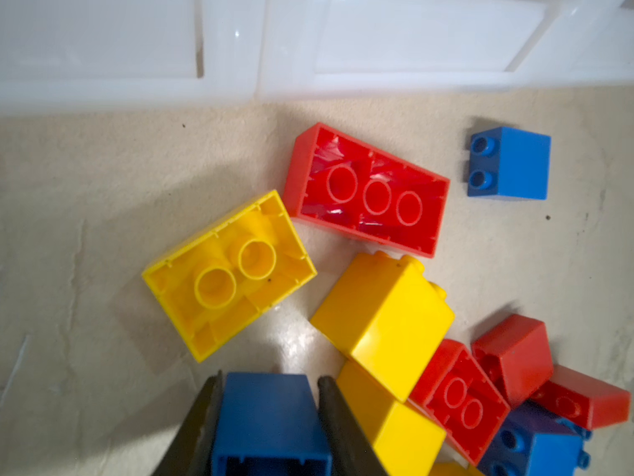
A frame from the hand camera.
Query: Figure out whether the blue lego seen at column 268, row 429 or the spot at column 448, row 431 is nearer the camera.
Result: The blue lego seen at column 268, row 429
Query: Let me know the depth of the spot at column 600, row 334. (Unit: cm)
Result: 23.2 centimetres
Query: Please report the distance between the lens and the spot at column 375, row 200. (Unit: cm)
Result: 11.6 centimetres
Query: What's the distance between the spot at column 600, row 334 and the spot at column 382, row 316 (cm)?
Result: 21.8 centimetres
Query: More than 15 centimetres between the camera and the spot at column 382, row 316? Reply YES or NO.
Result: NO
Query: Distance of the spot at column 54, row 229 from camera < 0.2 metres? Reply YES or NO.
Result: YES
